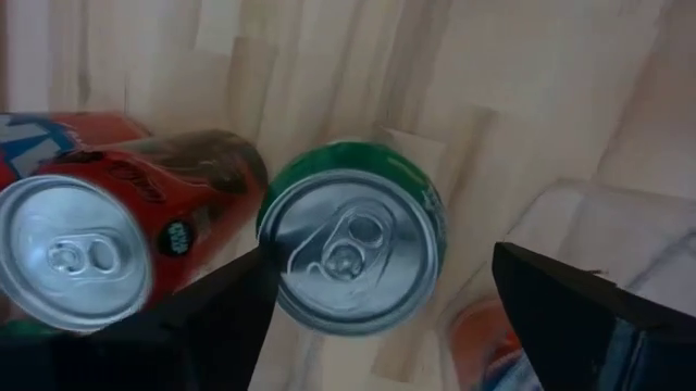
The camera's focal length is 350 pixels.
The side of the gripper that the red soda can at (39, 136) is on is the left.
Ignoring sideways offset, the red soda can at (39, 136) is ahead of the fingertips along the gripper's pointing direction by 5.3cm.
